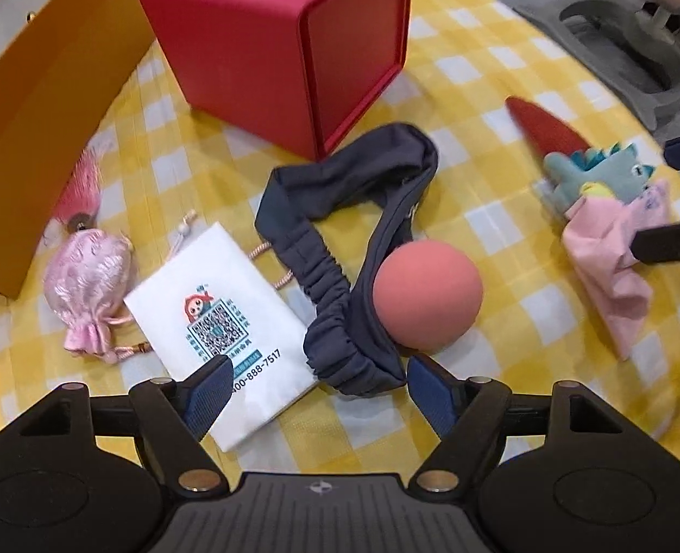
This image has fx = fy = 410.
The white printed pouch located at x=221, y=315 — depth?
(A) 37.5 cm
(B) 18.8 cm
(B) 18.8 cm
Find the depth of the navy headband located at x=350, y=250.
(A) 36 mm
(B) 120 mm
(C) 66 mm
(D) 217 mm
(D) 217 mm
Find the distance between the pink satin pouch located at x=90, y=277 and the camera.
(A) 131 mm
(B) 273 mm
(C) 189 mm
(C) 189 mm
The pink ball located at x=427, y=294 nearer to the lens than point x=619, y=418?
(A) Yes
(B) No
(B) No
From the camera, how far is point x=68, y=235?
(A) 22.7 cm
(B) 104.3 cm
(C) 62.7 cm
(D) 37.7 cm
(A) 22.7 cm
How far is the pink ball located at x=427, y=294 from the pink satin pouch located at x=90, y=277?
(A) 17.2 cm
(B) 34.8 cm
(A) 17.2 cm
